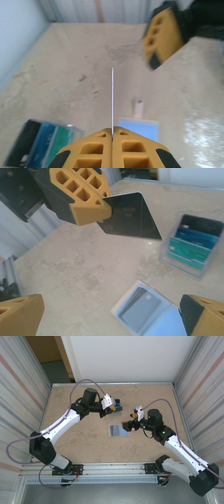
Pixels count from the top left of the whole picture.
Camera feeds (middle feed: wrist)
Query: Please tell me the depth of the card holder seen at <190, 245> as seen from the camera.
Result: Approx. 30.9 cm
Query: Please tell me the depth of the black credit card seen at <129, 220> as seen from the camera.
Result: Approx. 13.1 cm
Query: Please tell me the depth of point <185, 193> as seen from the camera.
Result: Approx. 51.4 cm
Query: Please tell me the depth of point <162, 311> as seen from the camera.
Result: Approx. 28.8 cm
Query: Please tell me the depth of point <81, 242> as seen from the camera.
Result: Approx. 54.5 cm
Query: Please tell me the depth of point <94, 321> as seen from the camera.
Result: Approx. 32.8 cm
